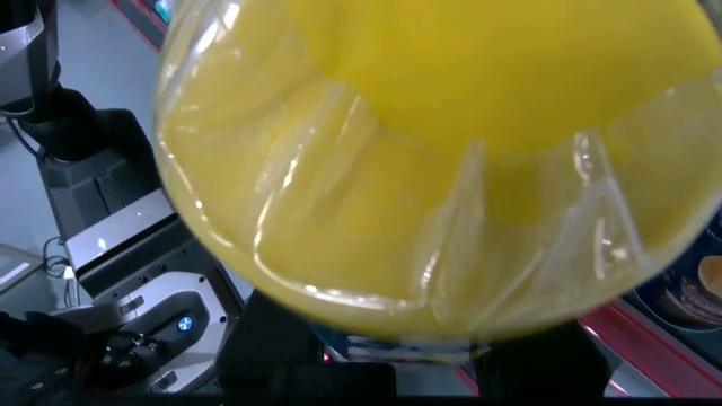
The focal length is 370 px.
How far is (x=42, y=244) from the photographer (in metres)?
1.50

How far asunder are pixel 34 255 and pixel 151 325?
148.5 cm

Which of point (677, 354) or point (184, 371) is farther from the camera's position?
point (184, 371)

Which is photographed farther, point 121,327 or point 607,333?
point 121,327

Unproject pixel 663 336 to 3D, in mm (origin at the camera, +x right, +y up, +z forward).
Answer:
(208, -91, 253)

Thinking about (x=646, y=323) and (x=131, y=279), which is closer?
(x=646, y=323)

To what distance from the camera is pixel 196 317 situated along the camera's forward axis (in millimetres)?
450

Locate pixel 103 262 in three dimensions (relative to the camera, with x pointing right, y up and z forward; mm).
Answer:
(-328, -76, 476)

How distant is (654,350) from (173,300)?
18.73 inches

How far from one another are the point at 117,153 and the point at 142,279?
205 mm

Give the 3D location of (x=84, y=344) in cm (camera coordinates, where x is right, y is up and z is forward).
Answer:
(-28.2, -14.5, 38.1)

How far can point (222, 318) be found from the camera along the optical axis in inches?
17.22

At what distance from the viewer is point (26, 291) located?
1.45 meters

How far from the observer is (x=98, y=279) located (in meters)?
0.47

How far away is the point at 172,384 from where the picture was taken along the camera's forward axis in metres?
0.41

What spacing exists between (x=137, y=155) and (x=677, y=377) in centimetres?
65.8

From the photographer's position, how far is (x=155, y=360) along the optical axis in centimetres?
42.5

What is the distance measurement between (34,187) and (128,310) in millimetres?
1672

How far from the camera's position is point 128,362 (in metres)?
0.41

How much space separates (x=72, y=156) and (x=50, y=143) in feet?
0.10

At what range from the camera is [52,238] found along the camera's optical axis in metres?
1.51
